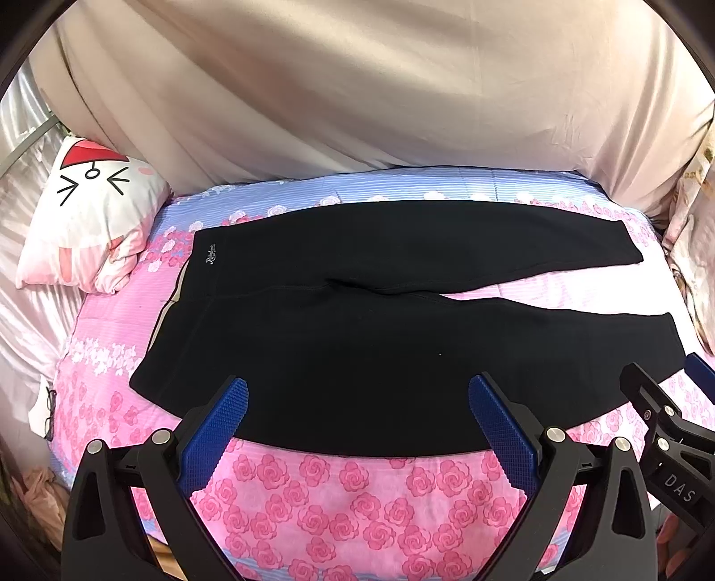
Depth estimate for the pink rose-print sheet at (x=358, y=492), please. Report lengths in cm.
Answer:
23.4 cm
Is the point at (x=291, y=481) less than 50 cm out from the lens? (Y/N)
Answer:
Y
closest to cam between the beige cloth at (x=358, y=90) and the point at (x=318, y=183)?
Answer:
The beige cloth at (x=358, y=90)
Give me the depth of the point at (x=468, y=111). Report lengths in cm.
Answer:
32.0 cm
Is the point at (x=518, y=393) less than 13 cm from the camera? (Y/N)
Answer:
N
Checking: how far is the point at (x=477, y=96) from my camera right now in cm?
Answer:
29.1 cm
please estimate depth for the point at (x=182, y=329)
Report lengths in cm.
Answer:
35.6 cm
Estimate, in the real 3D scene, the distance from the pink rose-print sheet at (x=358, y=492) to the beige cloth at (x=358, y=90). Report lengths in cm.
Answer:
49.7 cm
